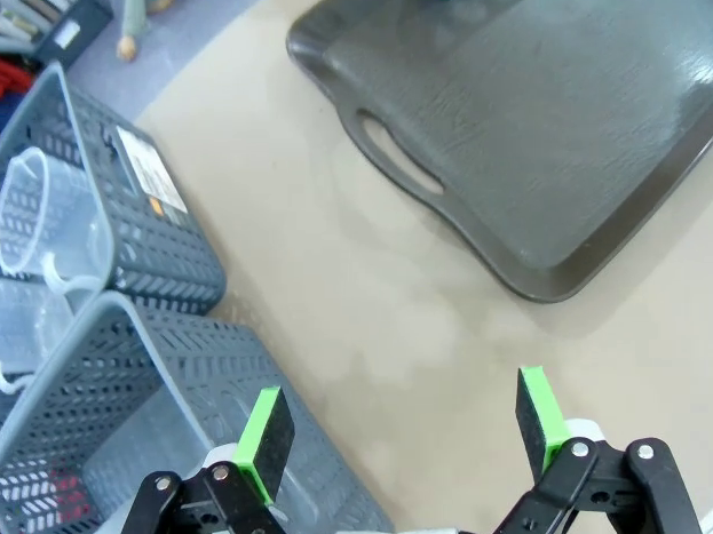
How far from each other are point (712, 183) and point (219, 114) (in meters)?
0.408

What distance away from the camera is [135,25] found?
161.7 centimetres

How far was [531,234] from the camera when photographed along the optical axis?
0.253 m

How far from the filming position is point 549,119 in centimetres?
25.7

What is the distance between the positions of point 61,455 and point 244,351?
23.3cm

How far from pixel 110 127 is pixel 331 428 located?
28.6 centimetres

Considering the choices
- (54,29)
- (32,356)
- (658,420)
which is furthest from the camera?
(54,29)

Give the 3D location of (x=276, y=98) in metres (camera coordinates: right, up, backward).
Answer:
(-0.067, 0.141, -0.325)

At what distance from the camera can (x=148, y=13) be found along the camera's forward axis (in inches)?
67.83

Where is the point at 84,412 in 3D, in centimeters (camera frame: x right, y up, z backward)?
(-21.0, -11.1, -25.8)

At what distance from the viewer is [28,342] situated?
0.336 m

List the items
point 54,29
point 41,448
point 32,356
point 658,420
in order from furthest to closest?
point 54,29
point 32,356
point 41,448
point 658,420

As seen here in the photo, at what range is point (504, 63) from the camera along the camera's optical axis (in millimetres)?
270

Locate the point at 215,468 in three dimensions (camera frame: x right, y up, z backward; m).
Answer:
(-0.037, -0.052, -0.094)

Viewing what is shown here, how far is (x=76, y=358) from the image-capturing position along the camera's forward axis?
0.202m

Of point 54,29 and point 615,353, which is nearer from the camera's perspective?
point 615,353

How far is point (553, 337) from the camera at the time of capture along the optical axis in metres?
0.245

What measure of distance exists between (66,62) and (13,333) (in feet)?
8.333

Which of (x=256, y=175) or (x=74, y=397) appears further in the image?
(x=256, y=175)

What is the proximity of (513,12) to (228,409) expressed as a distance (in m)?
0.344

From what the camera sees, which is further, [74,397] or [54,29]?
[54,29]

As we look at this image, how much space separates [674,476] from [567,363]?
18.6cm

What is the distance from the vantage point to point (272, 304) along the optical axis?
304mm
